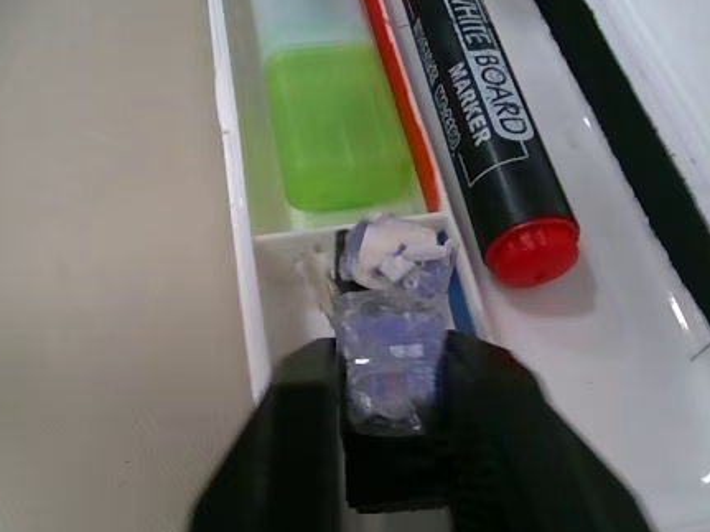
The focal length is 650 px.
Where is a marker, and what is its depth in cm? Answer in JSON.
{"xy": [524, 221], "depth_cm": 12.0}
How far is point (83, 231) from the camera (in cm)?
14.1
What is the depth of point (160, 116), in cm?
15.6
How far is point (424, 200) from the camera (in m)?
0.137
